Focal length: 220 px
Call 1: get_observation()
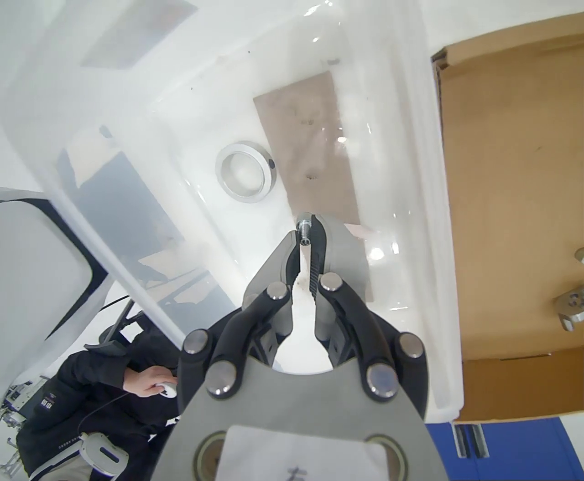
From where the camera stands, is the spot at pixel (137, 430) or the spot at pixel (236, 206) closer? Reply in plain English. The spot at pixel (236, 206), it seems.
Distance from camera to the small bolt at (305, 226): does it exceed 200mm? No
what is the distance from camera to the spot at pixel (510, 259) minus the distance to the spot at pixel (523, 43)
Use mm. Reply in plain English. The spot at pixel (510, 259) sits 107mm further back.
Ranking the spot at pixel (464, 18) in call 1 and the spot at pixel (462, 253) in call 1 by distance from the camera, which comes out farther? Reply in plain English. My answer is the spot at pixel (462, 253) in call 1.
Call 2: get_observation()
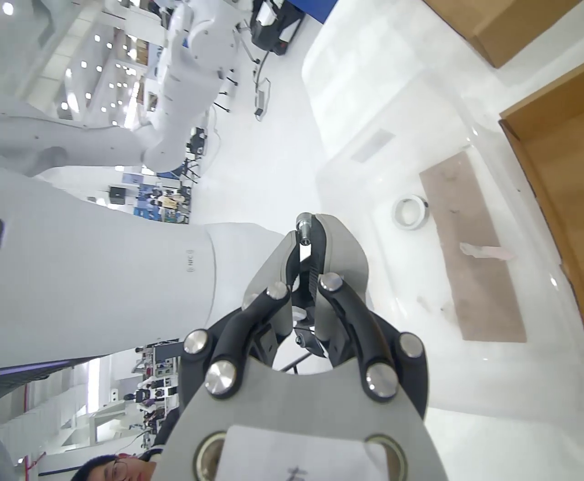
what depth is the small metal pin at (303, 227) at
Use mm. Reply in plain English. Depth: 125mm.
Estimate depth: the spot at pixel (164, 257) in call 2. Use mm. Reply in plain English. Around 344mm.
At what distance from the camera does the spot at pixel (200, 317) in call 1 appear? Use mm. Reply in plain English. About 204mm from the camera.
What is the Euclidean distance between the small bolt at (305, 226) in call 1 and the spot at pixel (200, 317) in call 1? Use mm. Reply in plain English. Roughly 152mm.
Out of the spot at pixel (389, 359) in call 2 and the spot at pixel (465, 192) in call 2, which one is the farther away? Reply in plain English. I'd go with the spot at pixel (465, 192) in call 2.
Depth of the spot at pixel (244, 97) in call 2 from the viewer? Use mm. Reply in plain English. I'd estimate 2523mm.
